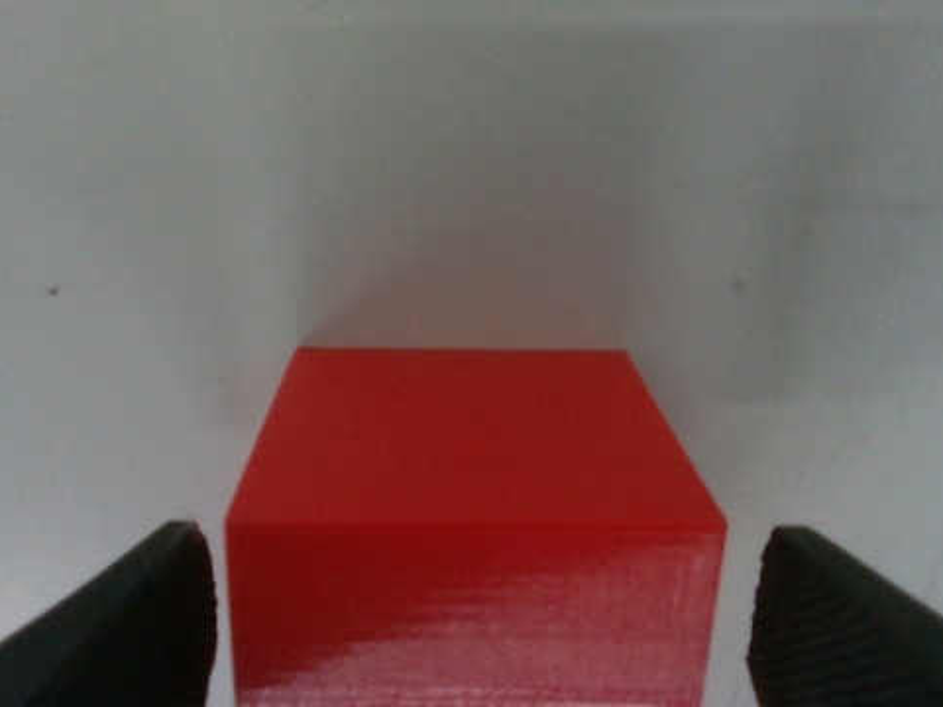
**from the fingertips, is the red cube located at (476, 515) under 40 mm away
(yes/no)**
yes

